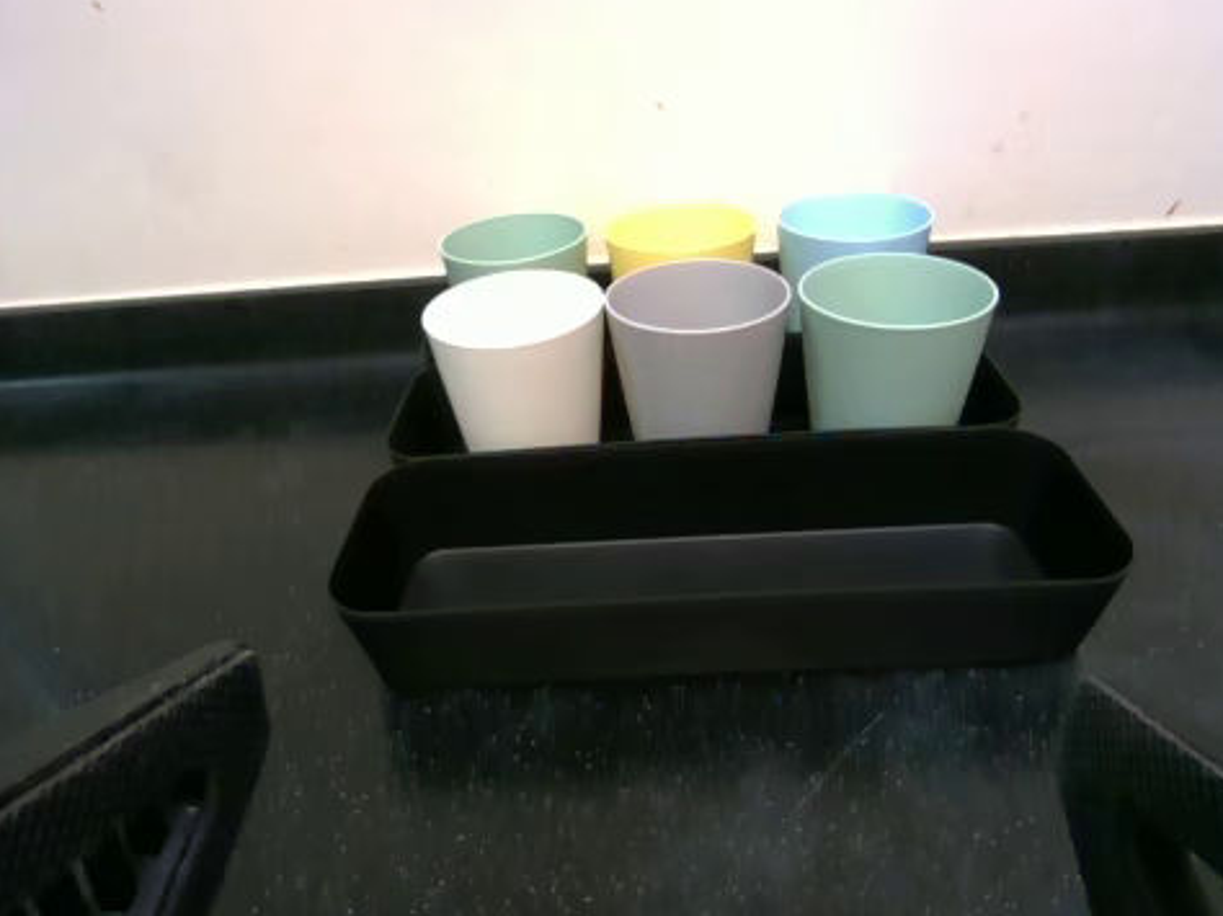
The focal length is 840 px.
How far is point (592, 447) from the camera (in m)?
0.321
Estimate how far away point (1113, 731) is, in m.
0.080
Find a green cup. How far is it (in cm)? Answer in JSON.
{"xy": [870, 295], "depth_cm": 35.8}
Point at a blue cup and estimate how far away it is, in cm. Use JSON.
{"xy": [819, 236], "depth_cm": 38.4}
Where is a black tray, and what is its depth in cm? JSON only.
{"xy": [863, 550], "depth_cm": 33.0}
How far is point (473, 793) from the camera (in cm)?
25.7
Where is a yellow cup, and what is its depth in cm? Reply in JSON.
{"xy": [708, 228], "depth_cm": 43.1}
